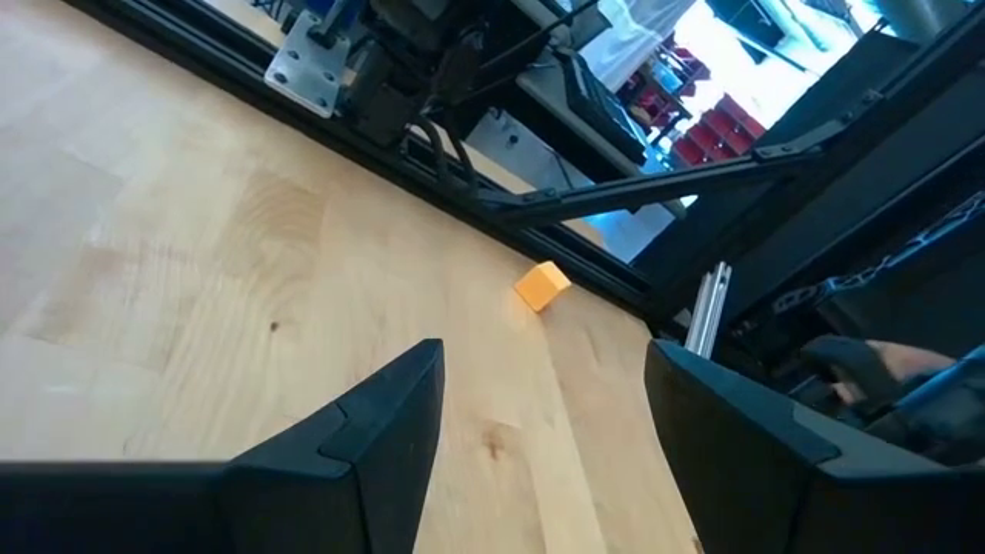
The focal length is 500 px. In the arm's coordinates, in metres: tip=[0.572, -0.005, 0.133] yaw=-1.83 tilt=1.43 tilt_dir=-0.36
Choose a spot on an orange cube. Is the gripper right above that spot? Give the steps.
Orange cube: pixel (540, 288)
Spot straight below the gripper: below the image
Gap right in the image ≈ 0.101 m
Gap up in the image ≈ 0.266 m
Image right, in the arm's axes = (cos(yaw), sin(yaw)) = (cos(-1.83), sin(-1.83)) = (-0.256, -0.967)
Image up, in the arm's axes = (-sin(yaw), cos(yaw)) = (0.967, -0.256)
Move = gap right × image right + gap up × image up = 0.101 × (-0.256, -0.967) + 0.266 × (0.967, -0.256) = (0.231, -0.166) m
New position = tip + move = (0.572, -0.005) + (0.231, -0.166) = (0.803, -0.171) m
Distance to move = √(0.231² + (-0.166)²) = 0.284 m
Lined up (within 0.02 m)? 0.284 ≥ 0.02, so no
